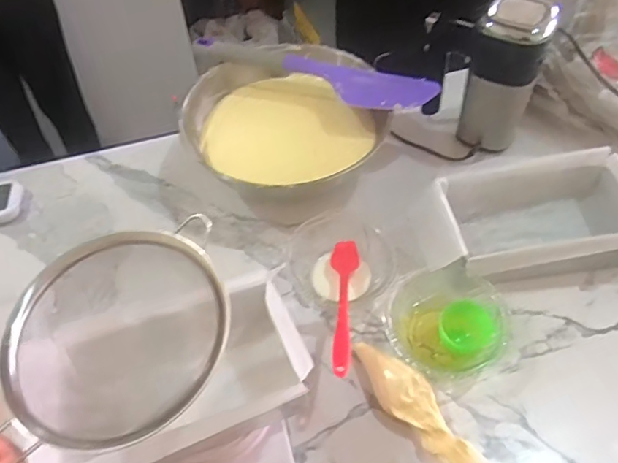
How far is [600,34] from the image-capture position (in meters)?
0.70

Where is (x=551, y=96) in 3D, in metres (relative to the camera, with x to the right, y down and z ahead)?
(0.332, -0.185, 0.723)

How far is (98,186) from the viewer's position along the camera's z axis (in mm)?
722

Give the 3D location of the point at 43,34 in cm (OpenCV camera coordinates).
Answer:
(-71.2, -52.8, 141.4)

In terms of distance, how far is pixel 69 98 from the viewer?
5.159ft

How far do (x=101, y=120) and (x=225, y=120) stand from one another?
113.8cm

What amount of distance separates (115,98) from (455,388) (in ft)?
4.91

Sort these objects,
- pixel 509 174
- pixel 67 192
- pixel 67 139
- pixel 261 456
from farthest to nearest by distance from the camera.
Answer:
pixel 67 139 → pixel 67 192 → pixel 509 174 → pixel 261 456

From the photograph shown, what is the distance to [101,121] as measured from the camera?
1695mm

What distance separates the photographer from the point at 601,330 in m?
0.56

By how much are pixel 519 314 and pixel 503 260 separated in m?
0.06

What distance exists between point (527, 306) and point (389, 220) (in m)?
0.18

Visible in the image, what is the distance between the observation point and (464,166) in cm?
72.8

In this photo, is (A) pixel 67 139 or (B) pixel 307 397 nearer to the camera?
(B) pixel 307 397

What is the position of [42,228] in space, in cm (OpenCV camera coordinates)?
(-34.7, -0.3, 68.5)

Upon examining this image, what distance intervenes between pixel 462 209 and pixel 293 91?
28.6cm

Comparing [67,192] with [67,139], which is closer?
[67,192]

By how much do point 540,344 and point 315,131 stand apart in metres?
0.37

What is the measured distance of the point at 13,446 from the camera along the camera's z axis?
1.056 ft

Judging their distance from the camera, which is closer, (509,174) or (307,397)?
(307,397)

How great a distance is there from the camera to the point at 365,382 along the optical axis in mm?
534

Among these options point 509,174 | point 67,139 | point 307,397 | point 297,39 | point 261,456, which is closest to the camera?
point 261,456

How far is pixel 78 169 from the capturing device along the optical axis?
2.439 feet
